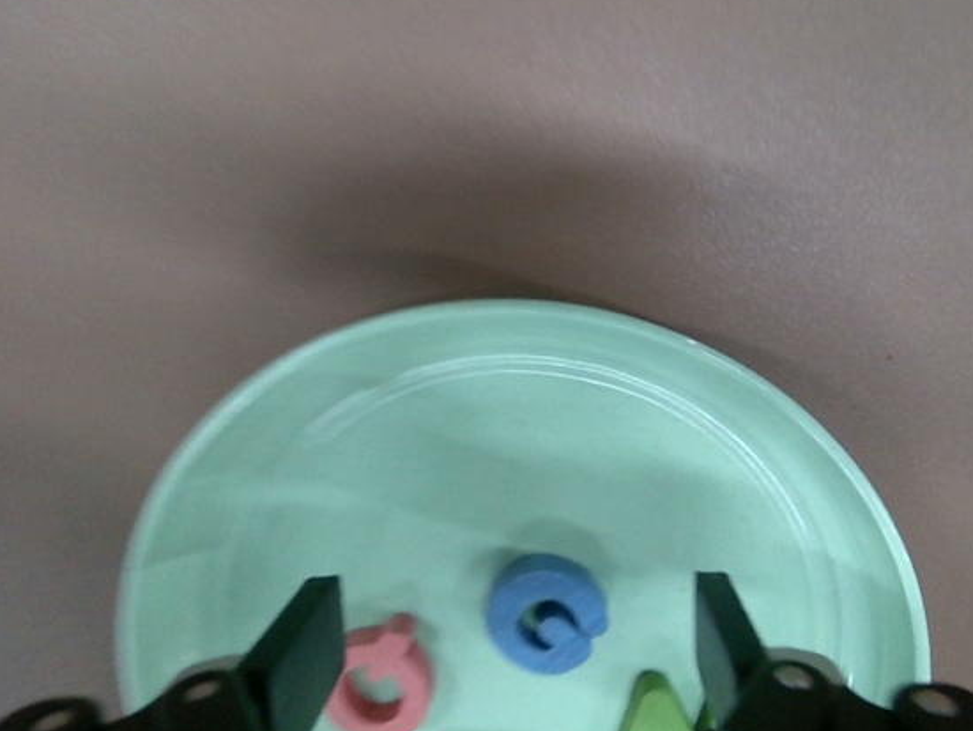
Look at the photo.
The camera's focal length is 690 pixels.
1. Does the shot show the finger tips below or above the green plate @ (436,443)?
below
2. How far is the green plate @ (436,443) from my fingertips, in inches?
1.7 inches
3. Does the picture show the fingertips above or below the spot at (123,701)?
above
